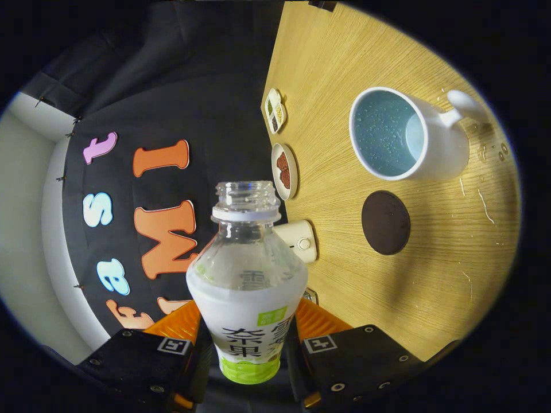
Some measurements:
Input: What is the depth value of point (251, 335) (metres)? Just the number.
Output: 0.078
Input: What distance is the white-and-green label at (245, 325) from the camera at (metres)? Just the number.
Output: 0.074
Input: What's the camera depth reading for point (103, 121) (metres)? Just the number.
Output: 0.681
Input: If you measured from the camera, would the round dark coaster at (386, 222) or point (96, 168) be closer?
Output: round dark coaster at (386, 222)
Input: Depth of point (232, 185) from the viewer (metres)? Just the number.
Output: 0.084
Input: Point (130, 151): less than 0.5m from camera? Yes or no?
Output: No.
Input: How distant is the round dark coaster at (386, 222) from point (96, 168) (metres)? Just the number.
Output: 1.225
